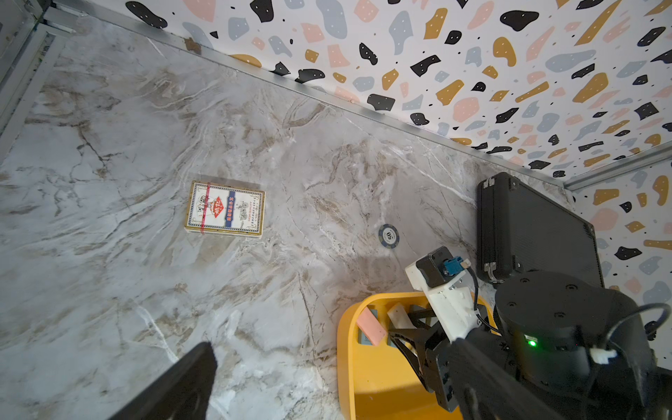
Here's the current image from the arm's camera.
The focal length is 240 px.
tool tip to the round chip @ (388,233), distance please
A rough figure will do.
Approximately 32 centimetres.
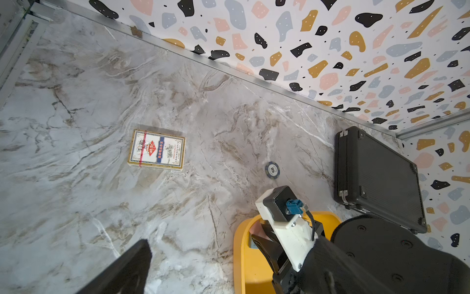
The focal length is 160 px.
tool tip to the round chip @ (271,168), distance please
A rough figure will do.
Approximately 31 centimetres.
